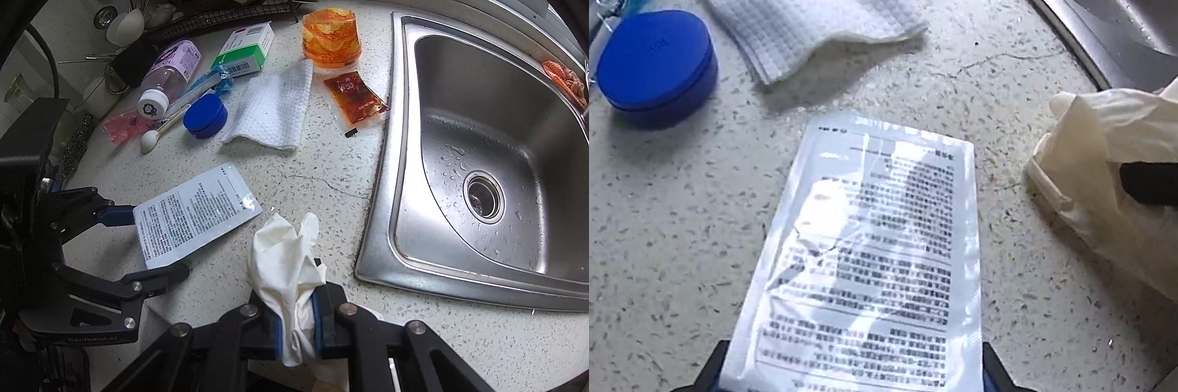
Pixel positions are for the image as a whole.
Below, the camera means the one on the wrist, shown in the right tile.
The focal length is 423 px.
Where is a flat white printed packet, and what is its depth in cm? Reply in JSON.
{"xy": [873, 271], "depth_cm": 10.2}
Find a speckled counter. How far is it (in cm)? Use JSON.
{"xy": [680, 326], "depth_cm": 11.8}
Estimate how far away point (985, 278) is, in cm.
12.6
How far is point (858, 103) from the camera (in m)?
0.141
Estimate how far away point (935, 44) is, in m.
0.150
